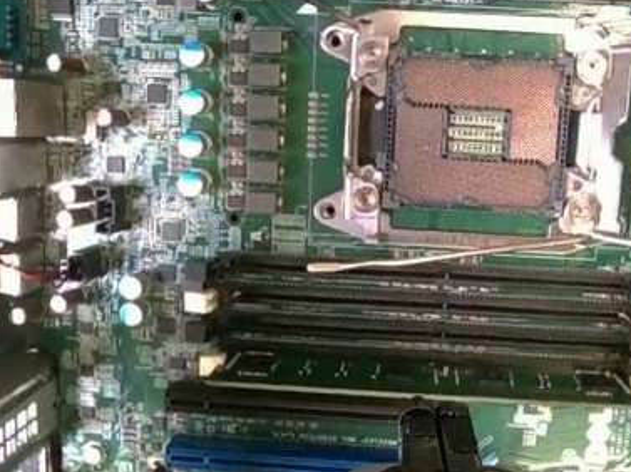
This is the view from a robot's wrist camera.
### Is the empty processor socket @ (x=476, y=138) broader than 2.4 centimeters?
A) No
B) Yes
B

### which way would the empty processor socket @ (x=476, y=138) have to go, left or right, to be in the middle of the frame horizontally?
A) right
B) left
B

